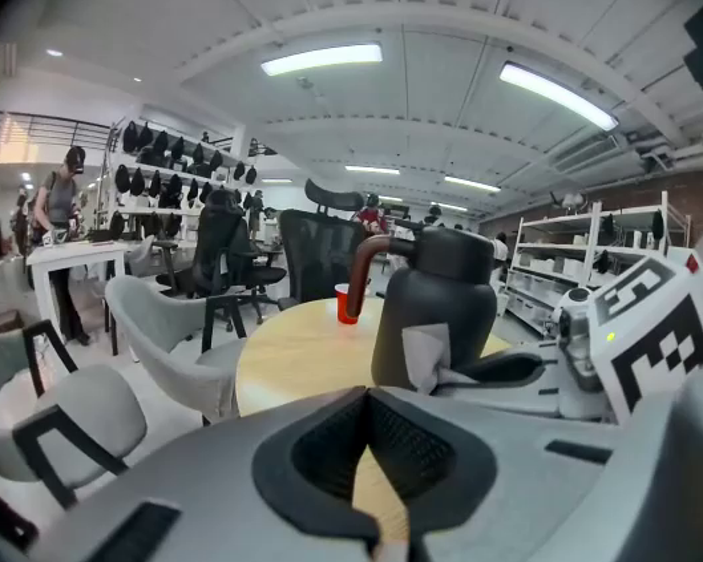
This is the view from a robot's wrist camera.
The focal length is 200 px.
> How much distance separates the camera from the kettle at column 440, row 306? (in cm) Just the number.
17.5
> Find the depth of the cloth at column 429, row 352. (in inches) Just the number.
5.7
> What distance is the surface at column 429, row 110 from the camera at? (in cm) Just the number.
225.9
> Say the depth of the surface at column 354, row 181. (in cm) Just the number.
538.5
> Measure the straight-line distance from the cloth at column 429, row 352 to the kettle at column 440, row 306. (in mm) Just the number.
50
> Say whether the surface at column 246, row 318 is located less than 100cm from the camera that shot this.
no
